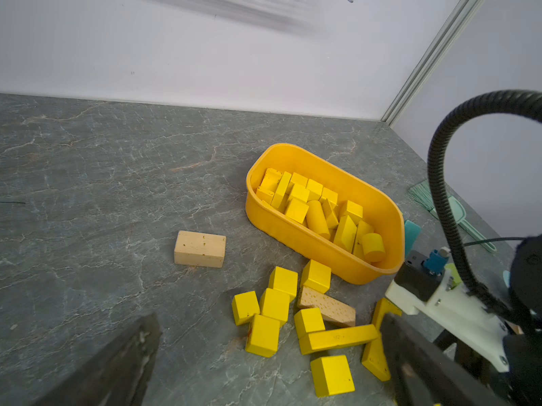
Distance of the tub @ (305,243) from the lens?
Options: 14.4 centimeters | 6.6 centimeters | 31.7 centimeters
31.7 centimeters
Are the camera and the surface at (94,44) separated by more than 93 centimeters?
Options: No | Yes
No
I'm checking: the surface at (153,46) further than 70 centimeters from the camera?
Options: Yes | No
No
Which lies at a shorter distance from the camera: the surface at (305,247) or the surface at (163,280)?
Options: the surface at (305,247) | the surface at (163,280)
the surface at (163,280)
